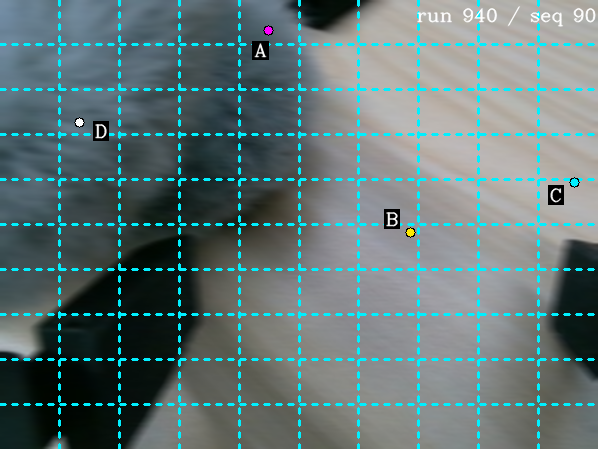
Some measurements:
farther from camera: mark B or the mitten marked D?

mark B

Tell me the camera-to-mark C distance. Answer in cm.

11.5

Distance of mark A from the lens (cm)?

9.3

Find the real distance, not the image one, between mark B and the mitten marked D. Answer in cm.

8.1

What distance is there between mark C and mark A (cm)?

9.7

